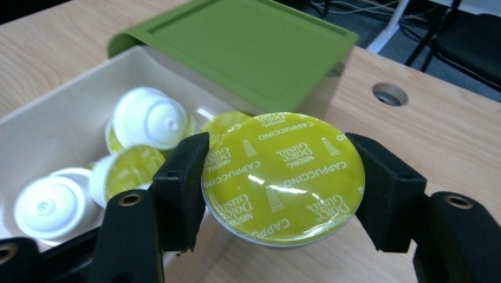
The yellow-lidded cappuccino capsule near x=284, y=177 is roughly 4.7 centimeters across.
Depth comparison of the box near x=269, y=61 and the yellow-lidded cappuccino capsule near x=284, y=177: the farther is the box.
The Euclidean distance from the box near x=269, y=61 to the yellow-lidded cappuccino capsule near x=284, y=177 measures 12.7 centimeters.
